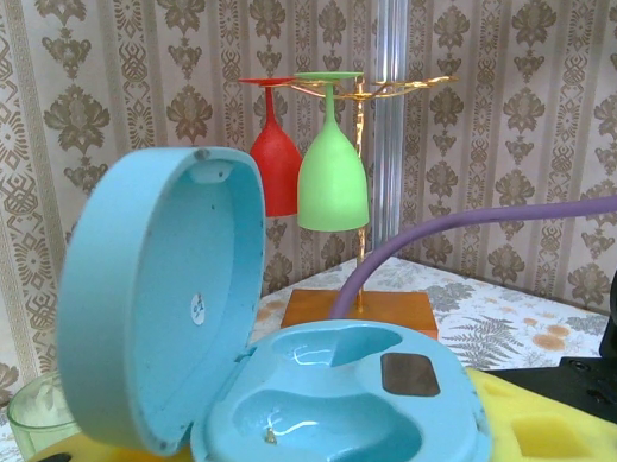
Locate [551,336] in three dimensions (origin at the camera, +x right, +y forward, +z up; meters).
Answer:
(0.333, 0.614, -0.145)

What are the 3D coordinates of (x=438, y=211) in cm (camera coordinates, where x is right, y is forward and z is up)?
(25.4, 89.5, 3.7)

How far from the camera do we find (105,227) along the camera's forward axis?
0.156ft

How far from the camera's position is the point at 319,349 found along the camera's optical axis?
9.2cm

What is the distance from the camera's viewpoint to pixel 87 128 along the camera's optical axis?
538 mm

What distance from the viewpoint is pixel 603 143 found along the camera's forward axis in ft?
2.187

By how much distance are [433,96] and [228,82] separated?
0.395 m

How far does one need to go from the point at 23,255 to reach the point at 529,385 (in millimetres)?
530

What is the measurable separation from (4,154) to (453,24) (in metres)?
0.700

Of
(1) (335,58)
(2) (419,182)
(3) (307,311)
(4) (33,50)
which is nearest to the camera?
(4) (33,50)

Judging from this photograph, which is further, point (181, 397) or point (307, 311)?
point (307, 311)

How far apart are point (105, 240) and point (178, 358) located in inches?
1.27

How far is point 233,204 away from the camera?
90 mm

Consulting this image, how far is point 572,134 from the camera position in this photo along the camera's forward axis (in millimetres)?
695

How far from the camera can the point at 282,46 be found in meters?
0.712

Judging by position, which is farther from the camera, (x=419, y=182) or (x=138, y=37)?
(x=419, y=182)

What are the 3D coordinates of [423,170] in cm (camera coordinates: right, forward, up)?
(22.6, 89.6, 11.9)

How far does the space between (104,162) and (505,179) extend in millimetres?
625

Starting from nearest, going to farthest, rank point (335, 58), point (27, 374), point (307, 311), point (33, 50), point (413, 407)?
1. point (413, 407)
2. point (33, 50)
3. point (27, 374)
4. point (307, 311)
5. point (335, 58)

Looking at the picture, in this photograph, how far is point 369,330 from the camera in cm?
9.4

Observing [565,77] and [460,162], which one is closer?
[565,77]

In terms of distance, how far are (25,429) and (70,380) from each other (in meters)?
0.374

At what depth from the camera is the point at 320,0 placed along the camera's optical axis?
29.43 inches
